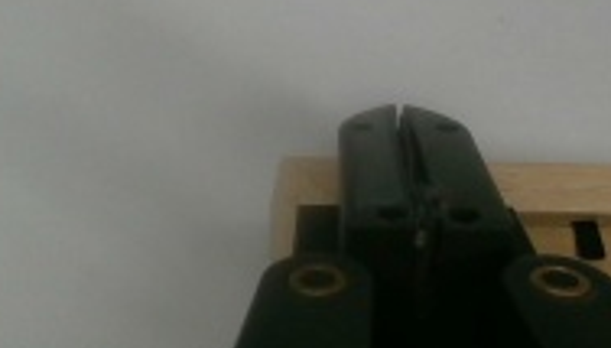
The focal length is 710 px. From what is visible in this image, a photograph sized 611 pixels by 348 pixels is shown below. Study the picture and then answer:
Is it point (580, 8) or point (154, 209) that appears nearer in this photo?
point (154, 209)

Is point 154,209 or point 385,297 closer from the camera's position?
point 385,297

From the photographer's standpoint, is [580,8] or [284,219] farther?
[580,8]

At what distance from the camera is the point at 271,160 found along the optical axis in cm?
14.4

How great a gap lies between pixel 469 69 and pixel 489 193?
78 mm

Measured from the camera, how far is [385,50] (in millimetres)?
158

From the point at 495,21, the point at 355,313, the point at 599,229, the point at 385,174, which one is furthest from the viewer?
the point at 495,21

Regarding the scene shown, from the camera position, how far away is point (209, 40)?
15.2cm

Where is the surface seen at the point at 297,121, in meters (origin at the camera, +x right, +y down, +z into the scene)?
(-0.002, -0.011, 0.148)

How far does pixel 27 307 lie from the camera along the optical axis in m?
0.128

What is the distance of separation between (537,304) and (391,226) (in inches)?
0.76

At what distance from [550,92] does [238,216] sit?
3.04 inches

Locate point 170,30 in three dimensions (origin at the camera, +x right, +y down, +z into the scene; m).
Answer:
(-0.029, -0.031, 0.152)

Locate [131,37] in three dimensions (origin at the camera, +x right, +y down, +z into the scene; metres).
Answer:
(-0.037, -0.029, 0.150)

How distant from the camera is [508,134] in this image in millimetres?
154

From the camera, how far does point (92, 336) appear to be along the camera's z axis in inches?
5.02

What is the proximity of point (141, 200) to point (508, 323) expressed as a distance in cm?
8.5

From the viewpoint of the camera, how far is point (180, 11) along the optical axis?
0.505 ft

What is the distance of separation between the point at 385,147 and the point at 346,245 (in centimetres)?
2.3

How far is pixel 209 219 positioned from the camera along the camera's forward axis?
0.453ft

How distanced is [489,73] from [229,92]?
0.059 m

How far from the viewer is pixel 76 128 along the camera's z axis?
141 mm

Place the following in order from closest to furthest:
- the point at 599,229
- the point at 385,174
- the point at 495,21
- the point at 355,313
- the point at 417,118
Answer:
the point at 355,313
the point at 385,174
the point at 417,118
the point at 599,229
the point at 495,21
